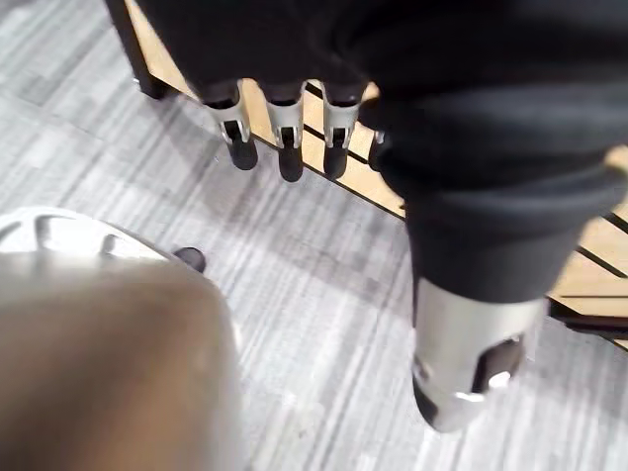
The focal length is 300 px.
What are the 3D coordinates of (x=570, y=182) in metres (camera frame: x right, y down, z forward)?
(0.042, -0.009, 0.048)

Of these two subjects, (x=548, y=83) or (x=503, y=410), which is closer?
(x=548, y=83)

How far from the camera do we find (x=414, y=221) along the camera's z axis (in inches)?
2.59

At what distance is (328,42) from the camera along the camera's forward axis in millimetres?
64

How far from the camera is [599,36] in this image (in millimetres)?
45

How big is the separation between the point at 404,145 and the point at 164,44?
67 millimetres

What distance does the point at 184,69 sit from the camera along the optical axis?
0.284 ft

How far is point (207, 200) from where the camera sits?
0.553 m

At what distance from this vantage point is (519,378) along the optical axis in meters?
0.658

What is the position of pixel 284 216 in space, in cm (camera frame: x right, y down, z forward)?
(-5.8, -3.8, 58.3)

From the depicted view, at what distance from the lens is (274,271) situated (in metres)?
0.559

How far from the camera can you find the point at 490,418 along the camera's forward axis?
62.9 centimetres

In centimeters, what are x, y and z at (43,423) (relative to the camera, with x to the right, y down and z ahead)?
(-8.3, 5.7, 9.0)

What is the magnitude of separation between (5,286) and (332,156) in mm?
175

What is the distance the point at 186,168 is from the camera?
0.557 metres

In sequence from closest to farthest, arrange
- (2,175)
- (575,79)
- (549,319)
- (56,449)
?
1. (575,79)
2. (56,449)
3. (2,175)
4. (549,319)

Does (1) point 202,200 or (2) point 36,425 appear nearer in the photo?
(2) point 36,425

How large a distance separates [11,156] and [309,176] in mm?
498

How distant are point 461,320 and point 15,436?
12.9cm

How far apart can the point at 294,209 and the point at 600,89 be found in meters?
0.550

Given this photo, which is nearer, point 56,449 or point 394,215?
point 56,449

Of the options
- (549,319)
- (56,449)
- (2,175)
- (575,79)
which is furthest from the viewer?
(549,319)

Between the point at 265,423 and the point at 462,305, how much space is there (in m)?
0.551
